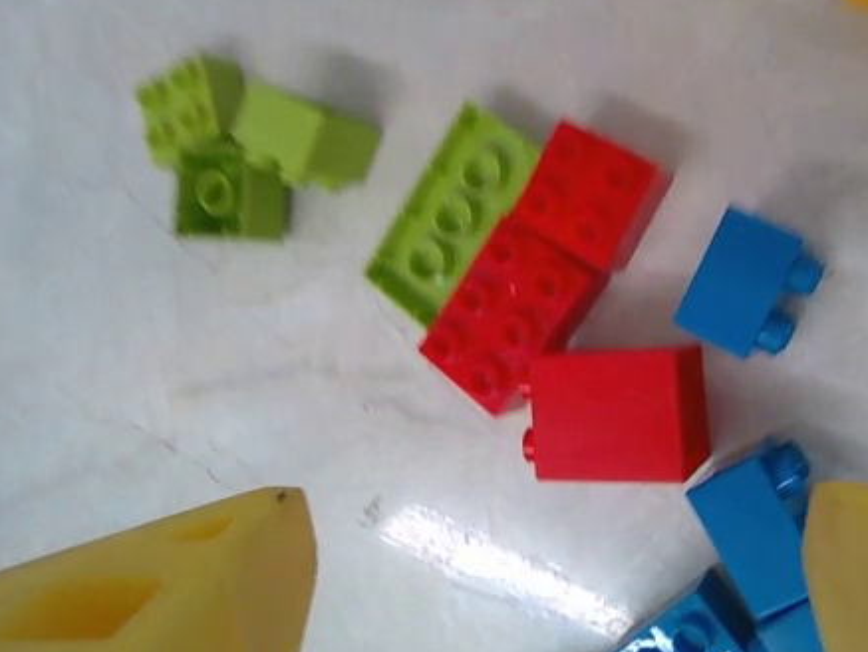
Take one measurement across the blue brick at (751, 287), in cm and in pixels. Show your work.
True size ≈ 3.0 cm
Edges: (722, 347), (781, 229)
Apparent size = √((781 - 722)² + (347 - 229)²) = 132 px
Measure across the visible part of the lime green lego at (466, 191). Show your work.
True size ≈ 6.3 cm
Edges: (399, 303), (506, 126)
Apparent size = √((506 - 399)² + (303 - 126)²) = 207 px
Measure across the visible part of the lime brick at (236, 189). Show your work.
True size ≈ 3.7 cm
Edges: (179, 186), (288, 192)
Apparent size = √((288 - 179)² + (192 - 186)²) = 109 px
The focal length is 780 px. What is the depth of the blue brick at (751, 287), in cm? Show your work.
Depth = focal length · true size / apparent size = 780 · 3.0 / 132 = 17.7 cm
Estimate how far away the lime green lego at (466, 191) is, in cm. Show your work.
Depth = focal length · true size / apparent size = 780 · 6.3 / 207 = 23.7 cm
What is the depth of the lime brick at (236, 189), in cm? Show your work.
Depth = focal length · true size / apparent size = 780 · 3.7 / 109 = 26.5 cm
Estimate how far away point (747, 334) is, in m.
0.18
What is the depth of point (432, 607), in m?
0.24
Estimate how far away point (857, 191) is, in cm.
20.2
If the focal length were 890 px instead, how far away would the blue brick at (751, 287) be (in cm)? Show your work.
Depth = focal length · true size / apparent size = 890 · 3.0 / 132 = 20.2 cm
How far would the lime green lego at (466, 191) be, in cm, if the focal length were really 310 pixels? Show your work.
Depth = focal length · true size / apparent size = 310 · 6.3 / 207 = 9.4 cm
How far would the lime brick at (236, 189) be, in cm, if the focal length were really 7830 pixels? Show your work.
Depth = focal length · true size / apparent size = 7830 · 3.7 / 109 = 265.8 cm
